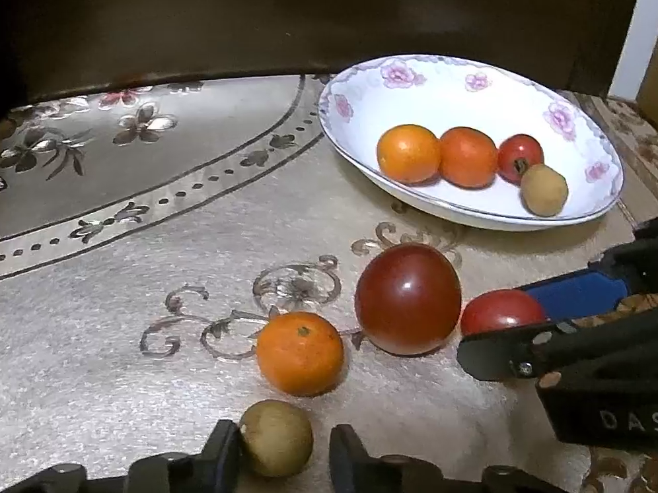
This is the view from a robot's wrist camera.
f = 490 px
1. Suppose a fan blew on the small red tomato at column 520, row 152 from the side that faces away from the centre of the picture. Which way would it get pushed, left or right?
left
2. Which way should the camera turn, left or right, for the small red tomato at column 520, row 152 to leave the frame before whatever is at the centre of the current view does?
left
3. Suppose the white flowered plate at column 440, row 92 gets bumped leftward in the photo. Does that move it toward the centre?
yes
